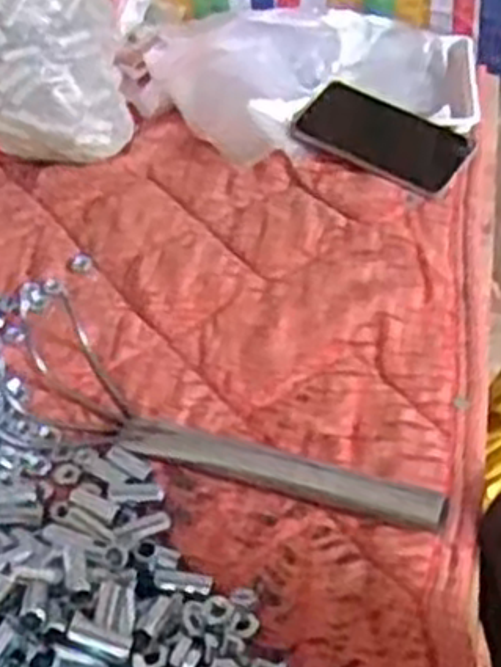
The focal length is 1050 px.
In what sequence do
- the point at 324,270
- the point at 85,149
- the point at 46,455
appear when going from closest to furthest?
the point at 46,455
the point at 324,270
the point at 85,149

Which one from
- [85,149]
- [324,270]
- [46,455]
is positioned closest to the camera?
[46,455]

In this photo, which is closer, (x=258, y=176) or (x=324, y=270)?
(x=324, y=270)

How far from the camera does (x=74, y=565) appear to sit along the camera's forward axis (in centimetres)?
59.4

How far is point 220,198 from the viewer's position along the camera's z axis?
0.876 m

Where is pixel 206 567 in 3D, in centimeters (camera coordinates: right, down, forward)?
(-2.6, 13.3, 62.3)

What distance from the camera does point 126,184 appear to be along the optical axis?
89.8cm

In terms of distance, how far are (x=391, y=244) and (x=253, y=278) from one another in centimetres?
11.2

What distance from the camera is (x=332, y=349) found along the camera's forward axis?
0.754m

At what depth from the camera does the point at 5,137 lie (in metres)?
0.877

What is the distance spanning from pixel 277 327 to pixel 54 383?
0.543 feet

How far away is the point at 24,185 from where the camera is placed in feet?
2.985

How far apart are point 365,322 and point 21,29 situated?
0.365 m

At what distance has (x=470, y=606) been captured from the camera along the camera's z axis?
0.599m

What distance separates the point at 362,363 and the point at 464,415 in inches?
3.08

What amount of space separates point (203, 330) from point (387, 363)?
136 mm

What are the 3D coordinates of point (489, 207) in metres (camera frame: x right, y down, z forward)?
(0.199, -0.106, 0.874)

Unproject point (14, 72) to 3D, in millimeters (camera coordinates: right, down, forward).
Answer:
(-195, -215, 840)

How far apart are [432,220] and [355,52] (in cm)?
23.3

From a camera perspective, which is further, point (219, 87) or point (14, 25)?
point (219, 87)

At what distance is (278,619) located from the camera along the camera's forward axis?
60.0cm

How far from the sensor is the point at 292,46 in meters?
0.994
